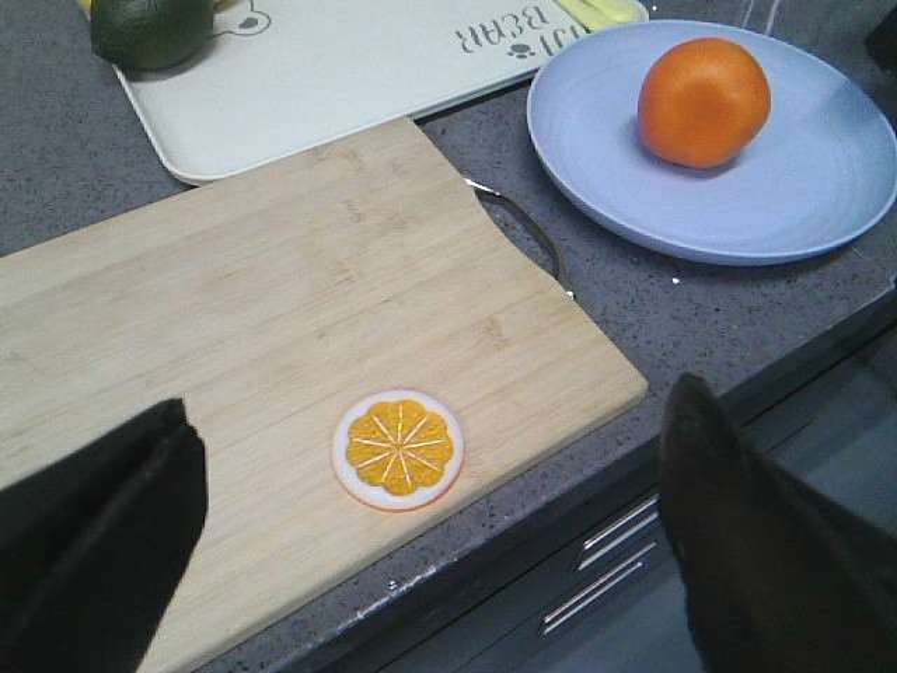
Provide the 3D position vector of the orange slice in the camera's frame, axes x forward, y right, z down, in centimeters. (30.2, -2.3, 6.6)
